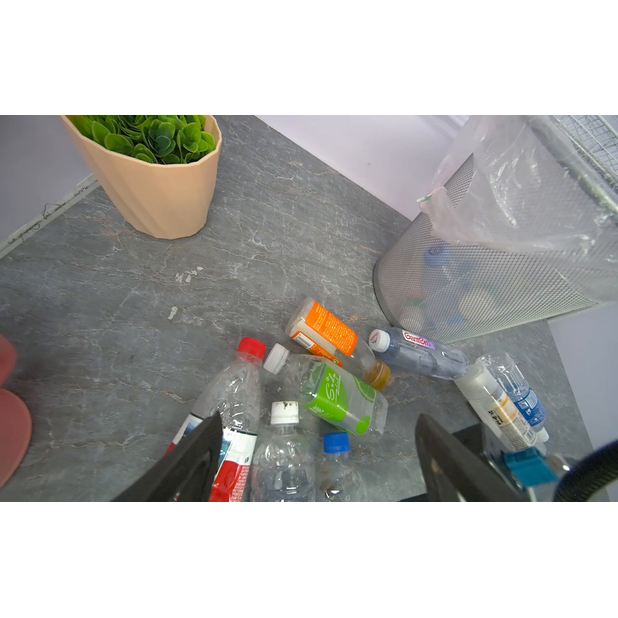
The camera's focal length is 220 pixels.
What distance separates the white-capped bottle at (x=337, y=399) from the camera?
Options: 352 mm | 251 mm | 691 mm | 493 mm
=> 251 mm
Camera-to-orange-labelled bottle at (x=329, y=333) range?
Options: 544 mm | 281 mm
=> 281 mm
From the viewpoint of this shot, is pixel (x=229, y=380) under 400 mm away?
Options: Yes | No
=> Yes
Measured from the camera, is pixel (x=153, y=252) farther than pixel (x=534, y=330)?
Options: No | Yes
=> No
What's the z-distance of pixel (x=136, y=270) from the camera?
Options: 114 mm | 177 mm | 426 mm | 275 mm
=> 275 mm
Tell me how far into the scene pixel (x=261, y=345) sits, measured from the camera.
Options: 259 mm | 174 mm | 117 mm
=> 259 mm
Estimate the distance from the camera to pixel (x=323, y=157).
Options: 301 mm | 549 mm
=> 549 mm
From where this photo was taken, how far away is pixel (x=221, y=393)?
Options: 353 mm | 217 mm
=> 217 mm
